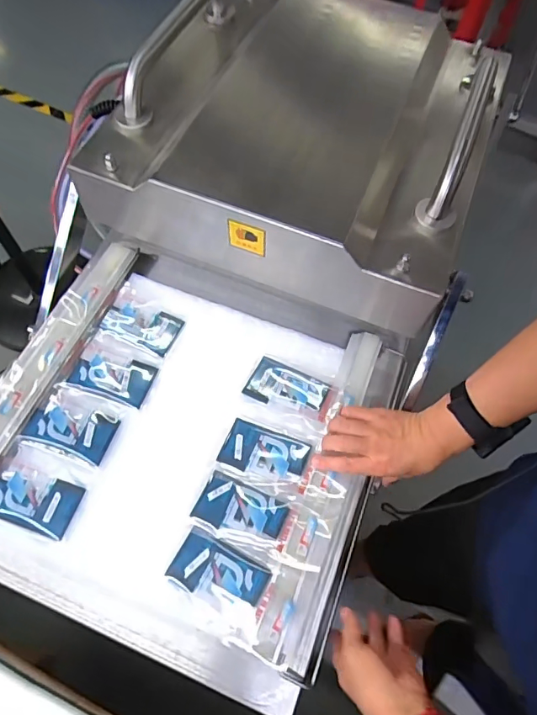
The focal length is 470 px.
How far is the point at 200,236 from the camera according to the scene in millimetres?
611

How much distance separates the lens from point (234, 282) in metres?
0.72

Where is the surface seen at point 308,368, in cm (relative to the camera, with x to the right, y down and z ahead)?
(5.4, 1.4, 63.3)

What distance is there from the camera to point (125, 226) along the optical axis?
2.163ft

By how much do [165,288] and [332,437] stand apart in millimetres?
335

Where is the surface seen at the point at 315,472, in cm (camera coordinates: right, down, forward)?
(5.6, 13.9, 56.6)

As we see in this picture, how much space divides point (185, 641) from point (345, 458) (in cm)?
26.6

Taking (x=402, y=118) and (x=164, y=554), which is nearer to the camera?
(x=164, y=554)

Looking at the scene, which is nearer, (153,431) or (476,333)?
(153,431)

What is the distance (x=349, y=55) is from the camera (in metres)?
0.86

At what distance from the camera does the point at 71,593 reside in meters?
0.52

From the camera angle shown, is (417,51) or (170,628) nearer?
(170,628)

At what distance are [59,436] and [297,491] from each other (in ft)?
0.98

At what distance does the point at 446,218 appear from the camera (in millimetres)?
576

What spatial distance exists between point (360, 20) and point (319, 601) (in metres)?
0.88

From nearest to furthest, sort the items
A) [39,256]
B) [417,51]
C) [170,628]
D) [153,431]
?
1. [170,628]
2. [153,431]
3. [417,51]
4. [39,256]

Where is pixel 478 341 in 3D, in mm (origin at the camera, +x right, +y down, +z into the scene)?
(934, -69, 2082)

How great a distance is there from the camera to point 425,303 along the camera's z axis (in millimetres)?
598

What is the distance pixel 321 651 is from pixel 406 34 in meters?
0.93

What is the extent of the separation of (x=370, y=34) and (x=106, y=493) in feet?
2.75

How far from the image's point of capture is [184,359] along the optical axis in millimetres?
643

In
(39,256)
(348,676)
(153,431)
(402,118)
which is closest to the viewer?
(348,676)

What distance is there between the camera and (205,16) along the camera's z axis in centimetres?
73.0
